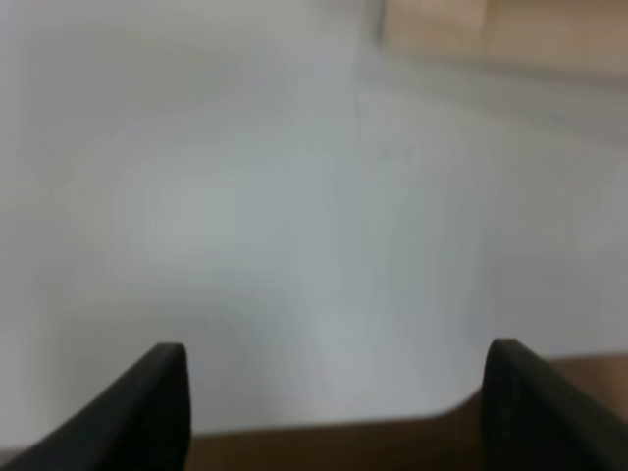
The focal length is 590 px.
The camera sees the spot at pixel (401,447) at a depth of 31.7 centimeters.
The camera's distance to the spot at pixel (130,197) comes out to 34.8 centimeters.
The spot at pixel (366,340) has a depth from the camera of 32.9 centimeters.
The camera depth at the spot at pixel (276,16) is 37.0 centimeters.
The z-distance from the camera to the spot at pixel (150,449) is 10.2 centimeters.
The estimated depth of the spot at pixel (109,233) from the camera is 34.3 centimeters.
